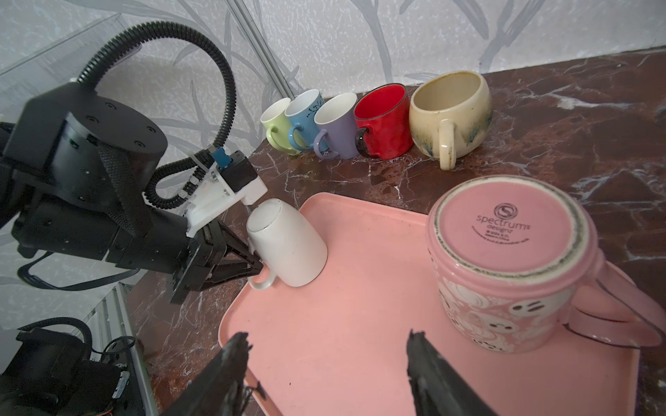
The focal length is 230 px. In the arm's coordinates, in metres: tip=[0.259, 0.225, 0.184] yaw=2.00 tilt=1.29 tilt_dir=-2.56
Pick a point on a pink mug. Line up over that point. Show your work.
Pink mug: pixel (505, 270)
Going straight down, the gripper lands at: (416, 408)
Offset right in the picture ~ 0.082 m
Offset up in the picture ~ 0.038 m
Picture right, in the arm's axes = (cos(yaw), sin(yaw)) = (cos(2.00), sin(2.00)) = (-0.416, 0.909)
Picture up, in the arm's axes = (-sin(yaw), cos(yaw)) = (-0.909, -0.416)
Move = offset right * picture right + offset up * picture up = 0.082 * (-0.416, 0.909) + 0.038 * (-0.909, -0.416) = (-0.069, 0.059) m
Goal = tip + move = (0.259, 0.225) + (-0.069, 0.059) = (0.190, 0.284) m
Distance to move = sqrt((-0.069)**2 + 0.059**2) = 0.091 m
Lined up already (within 0.02 m)? 0.091 >= 0.02, so no
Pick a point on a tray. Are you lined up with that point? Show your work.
Tray: pixel (342, 324)
Going straight down, the gripper lands at: (416, 408)
Offset right in the picture ~ -0.066 m
Offset up in the picture ~ 0.075 m
Picture right, in the arm's axes = (cos(yaw), sin(yaw)) = (cos(2.00), sin(2.00)) = (-0.416, 0.909)
Picture up, in the arm's axes = (-sin(yaw), cos(yaw)) = (-0.909, -0.416)
Move = offset right * picture right + offset up * picture up = -0.066 * (-0.416, 0.909) + 0.075 * (-0.909, -0.416) = (-0.041, -0.091) m
Goal = tip + move = (0.259, 0.225) + (-0.041, -0.091) = (0.218, 0.134) m
Distance to move = sqrt((-0.041)**2 + (-0.091)**2) = 0.100 m
Lined up (within 0.02 m)? 0.100 >= 0.02, so no
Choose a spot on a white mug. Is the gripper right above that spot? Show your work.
White mug: pixel (288, 249)
Going straight down, the gripper lands at: (416, 408)
Offset right in the picture ~ -0.107 m
Offset up in the picture ~ 0.146 m
Picture right, in the arm's axes = (cos(yaw), sin(yaw)) = (cos(2.00), sin(2.00)) = (-0.416, 0.909)
Picture up, in the arm's axes = (-sin(yaw), cos(yaw)) = (-0.909, -0.416)
Move = offset right * picture right + offset up * picture up = -0.107 * (-0.416, 0.909) + 0.146 * (-0.909, -0.416) = (-0.088, -0.158) m
Goal = tip + move = (0.259, 0.225) + (-0.088, -0.158) = (0.171, 0.067) m
Distance to move = sqrt((-0.088)**2 + (-0.158)**2) = 0.181 m
Lined up (within 0.02 m)? 0.181 >= 0.02, so no
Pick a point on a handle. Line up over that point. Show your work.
Handle: pixel (262, 284)
Going straight down, the gripper lands at: (416, 408)
Offset right in the picture ~ -0.186 m
Offset up in the picture ~ 0.143 m
Picture right, in the arm's axes = (cos(yaw), sin(yaw)) = (cos(2.00), sin(2.00)) = (-0.416, 0.909)
Picture up, in the arm's axes = (-sin(yaw), cos(yaw)) = (-0.909, -0.416)
Move = offset right * picture right + offset up * picture up = -0.186 * (-0.416, 0.909) + 0.143 * (-0.909, -0.416) = (-0.053, -0.229) m
Goal = tip + move = (0.259, 0.225) + (-0.053, -0.229) = (0.206, -0.004) m
Distance to move = sqrt((-0.053)**2 + (-0.229)**2) = 0.235 m
Lined up already (within 0.02 m)? 0.235 >= 0.02, so no
